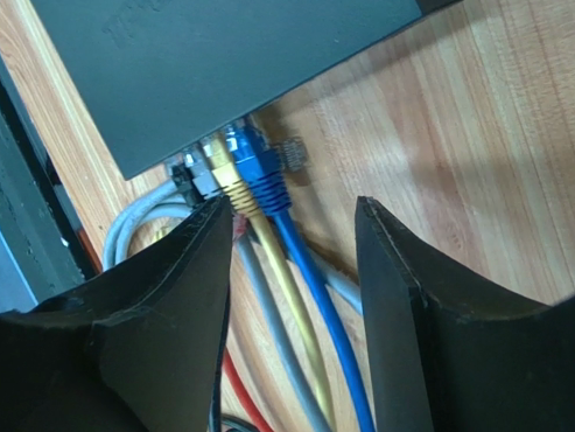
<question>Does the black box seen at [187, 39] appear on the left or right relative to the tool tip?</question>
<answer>left</answer>
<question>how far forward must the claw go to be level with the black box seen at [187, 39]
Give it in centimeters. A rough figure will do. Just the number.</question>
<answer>5</answer>
